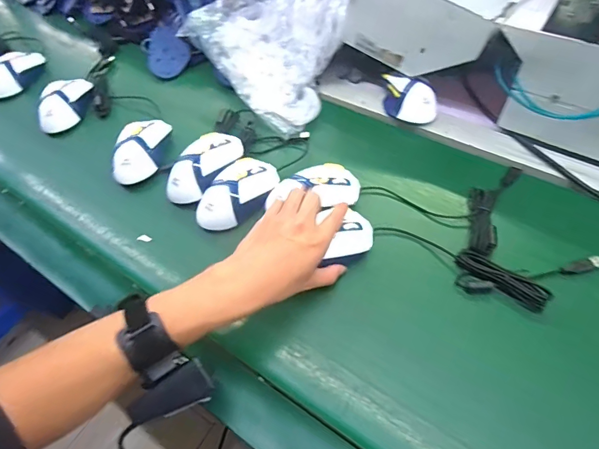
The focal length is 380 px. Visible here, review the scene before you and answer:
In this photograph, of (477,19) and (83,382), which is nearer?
(83,382)

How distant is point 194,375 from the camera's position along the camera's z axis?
0.327 metres

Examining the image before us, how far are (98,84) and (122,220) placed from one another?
0.337m

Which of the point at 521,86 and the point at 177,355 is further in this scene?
the point at 521,86

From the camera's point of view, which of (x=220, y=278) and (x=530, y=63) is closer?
(x=220, y=278)

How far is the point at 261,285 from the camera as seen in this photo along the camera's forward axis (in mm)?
358

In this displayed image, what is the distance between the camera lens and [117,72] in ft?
2.433

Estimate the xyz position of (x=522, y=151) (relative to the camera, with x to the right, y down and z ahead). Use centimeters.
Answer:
(31.7, -10.4, 53.3)

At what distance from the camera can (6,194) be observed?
60.0 cm

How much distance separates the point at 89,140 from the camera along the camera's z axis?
0.640 metres

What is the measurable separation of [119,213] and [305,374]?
1.129ft

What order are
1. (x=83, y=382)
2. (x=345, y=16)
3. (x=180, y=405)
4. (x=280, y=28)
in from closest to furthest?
(x=83, y=382), (x=180, y=405), (x=345, y=16), (x=280, y=28)

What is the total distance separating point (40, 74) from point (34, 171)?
254 millimetres

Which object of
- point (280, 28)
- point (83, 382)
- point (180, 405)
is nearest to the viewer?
point (83, 382)

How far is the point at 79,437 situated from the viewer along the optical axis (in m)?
1.085

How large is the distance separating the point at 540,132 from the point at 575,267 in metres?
0.197

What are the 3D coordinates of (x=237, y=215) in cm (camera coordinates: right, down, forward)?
(-8.0, -1.2, 49.1)

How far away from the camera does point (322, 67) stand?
62.5 cm

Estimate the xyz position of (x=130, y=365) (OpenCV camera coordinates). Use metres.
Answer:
(-0.139, 0.115, 0.320)

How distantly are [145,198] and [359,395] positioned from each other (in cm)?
38.8

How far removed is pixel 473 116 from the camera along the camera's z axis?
573 millimetres

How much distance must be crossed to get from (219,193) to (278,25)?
352 mm

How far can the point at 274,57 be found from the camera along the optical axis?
2.097 ft
